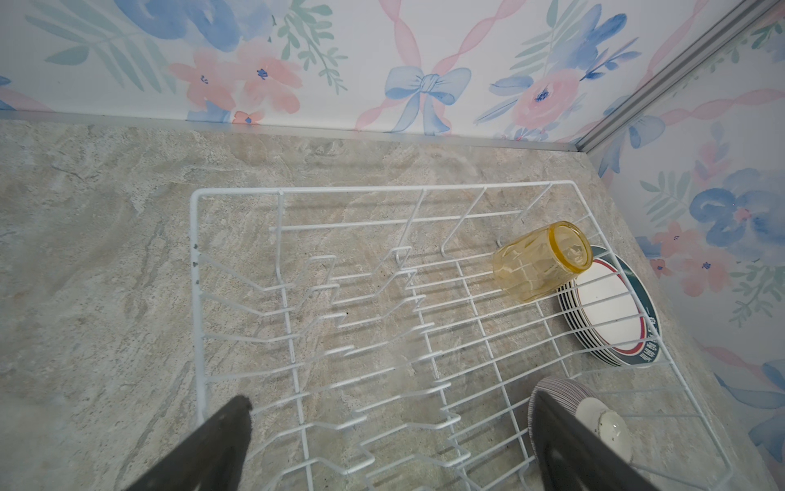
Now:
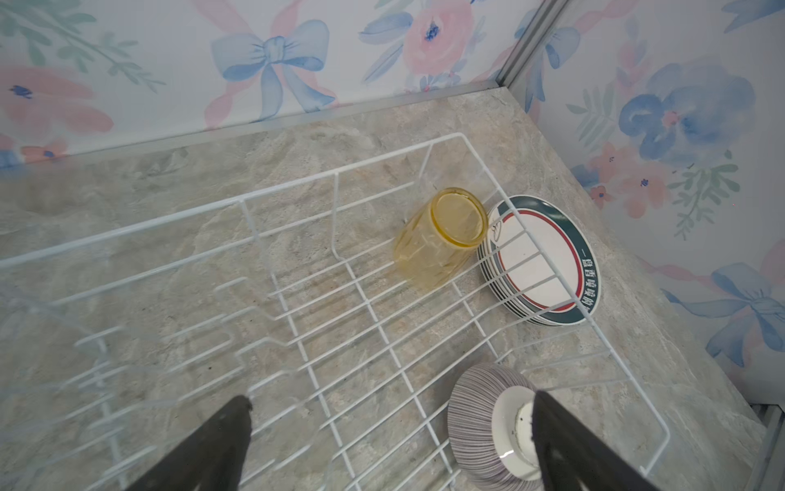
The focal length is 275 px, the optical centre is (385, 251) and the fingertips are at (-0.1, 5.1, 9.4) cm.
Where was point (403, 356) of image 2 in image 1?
[492, 351]
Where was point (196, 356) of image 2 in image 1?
[339, 301]
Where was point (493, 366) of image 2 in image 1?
[570, 380]
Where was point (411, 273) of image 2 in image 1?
[507, 284]
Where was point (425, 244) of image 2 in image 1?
[530, 262]
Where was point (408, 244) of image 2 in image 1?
[512, 259]
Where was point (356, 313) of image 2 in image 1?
[455, 305]
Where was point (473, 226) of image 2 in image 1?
[577, 257]
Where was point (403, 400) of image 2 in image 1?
[487, 387]
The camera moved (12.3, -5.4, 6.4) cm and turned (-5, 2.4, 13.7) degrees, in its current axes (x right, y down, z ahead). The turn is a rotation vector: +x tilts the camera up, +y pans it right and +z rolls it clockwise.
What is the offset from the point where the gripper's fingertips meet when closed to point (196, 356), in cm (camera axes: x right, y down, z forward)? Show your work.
In image 1: (339, 301)
Lens distortion: small
With the camera's turn undone = (339, 301) rotated by (5, -2.4, -13.7) degrees = (338, 288)
Shift in x = 338 − 196 = 142 px
Pixels from centre = 338 − 385 = -47 px
Depth = (focal length × move right − pixels from centre × move ahead) / shift = (275 × 12.3 − (-47) × 6.4) / 142 = (3382.5 − (-300.8)) / 142 = 3683.3 / 142 = 25.9 cm
Right of the camera ≈ -17.9 cm
Down from the camera ≈ 9.2 cm
From the fingertips = (right, down, depth) − fingertips = (-17.9, 9.2, 25.9) − (-0.1, 5.1, 9.4) = (-17.8, 4.1, 16.5) cm
Between the fingers? no
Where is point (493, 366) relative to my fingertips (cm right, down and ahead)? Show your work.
In image 1: (570, 380)
Lens distortion: small
With the camera's turn undone = (570, 380) rotated by (5, -2.4, -13.7) degrees = (570, 306)
Shift in x = 570 − 493 = 77 px
Pixels from centre = 570 − 385 = 185 px
Depth = (focal length × move right − pixels from centre × move ahead) / shift = (275 × 12.3 − 185 × 6.4) / 77 = (3382.5 − 1184) / 77 = 2198.5 / 77 = 28.6 cm
Right of the camera ≈ 11.2 cm
Down from the camera ≈ 11.1 cm
From the fingertips = (right, down, depth) − fingertips = (11.2, 11.1, 28.6) − (-0.1, 5.1, 9.4) = (11.3, 6.0, 19.2) cm
Between the fingers? no
